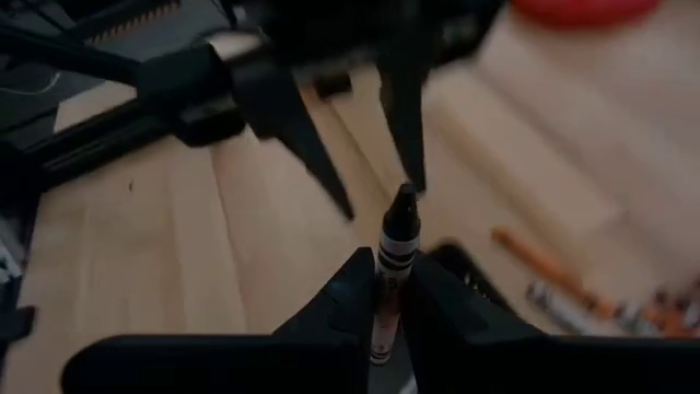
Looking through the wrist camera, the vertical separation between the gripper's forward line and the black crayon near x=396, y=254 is 0.015 meters up.
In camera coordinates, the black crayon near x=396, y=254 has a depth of 0.082 meters.
